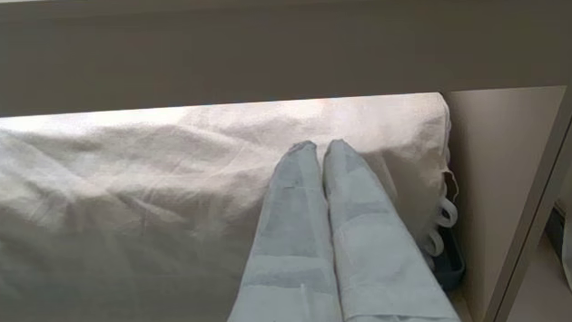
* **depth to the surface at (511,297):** 28.4 in
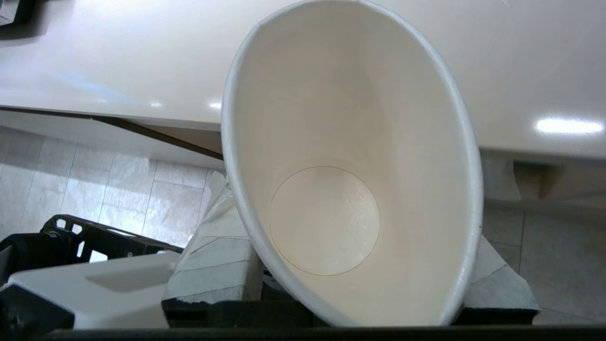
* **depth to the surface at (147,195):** 60.6 in
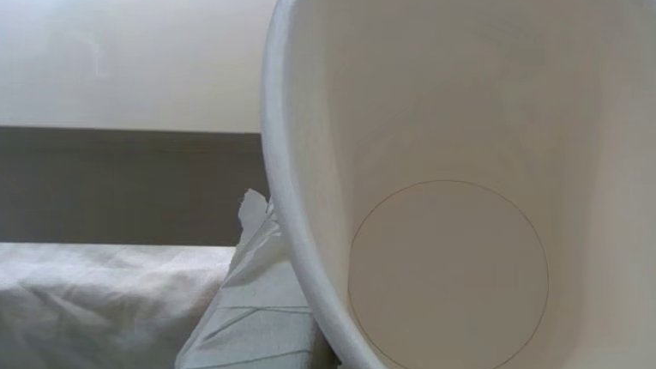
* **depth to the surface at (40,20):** 16.5 in
